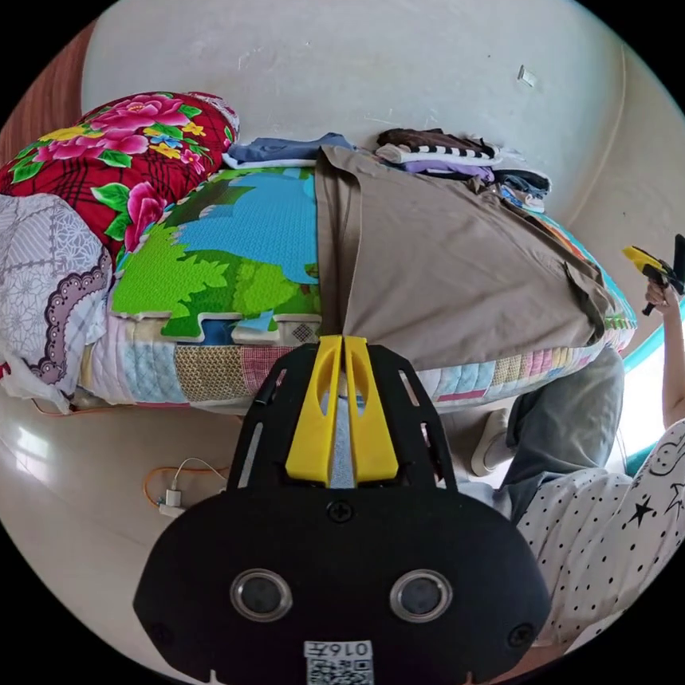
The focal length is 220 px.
camera-to-point at (217, 473) distance = 64.5 cm.
range to the point at (218, 275) = 25.3 cm.
lens-to-point at (312, 499) distance = 5.0 cm.
the point at (409, 347) camera depth = 25.9 cm.
measured distance the point at (218, 275) to the point at (312, 499) = 28.1 cm.
